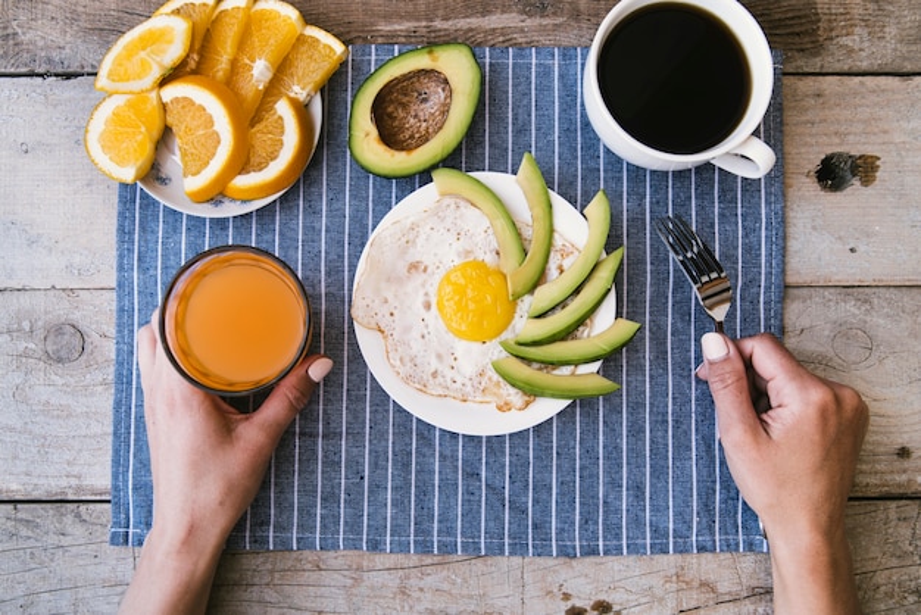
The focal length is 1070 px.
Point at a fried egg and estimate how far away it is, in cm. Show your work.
Location: (443, 302)
Edge pixels: (417, 214), (478, 402)
Span in the image = sqrt((478 - 417)**2 + (402 - 214)**2) = 198 px
True span ~ 12.3 cm
Distance from the camera = focal length * true span / span in the image = 1070 * 12.3 / 198 = 66.5 cm
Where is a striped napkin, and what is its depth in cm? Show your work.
Location: (422, 464)
Edge pixels: (116, 375), (776, 328)
Span in the image = sqrt((776 - 116)**2 + (375 - 328)**2) = 662 px
True span ~ 42.3 cm
Distance from the camera = focal length * true span / span in the image = 1070 * 42.3 / 662 = 68.4 cm
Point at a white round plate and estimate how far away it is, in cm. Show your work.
Location: (447, 405)
Edge pixels: (442, 428), (512, 175)
Span in the image = sqrt((512 - 442)**2 + (428 - 175)**2) = 263 px
True span ~ 16.2 cm
Distance from the camera = focal length * true span / span in the image = 1070 * 16.2 / 263 = 65.9 cm
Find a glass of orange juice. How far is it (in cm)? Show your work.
Location: (236, 320)
Edge pixels: (162, 342), (306, 297)
Span in the image = sqrt((306 - 162)**2 + (342 - 297)**2) = 151 px
True span ~ 8.9 cm
Distance from the camera = focal length * true span / span in the image = 1070 * 8.9 / 151 = 63.1 cm
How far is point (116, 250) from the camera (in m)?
0.689
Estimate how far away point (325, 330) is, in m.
0.682
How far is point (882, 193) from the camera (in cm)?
70.2
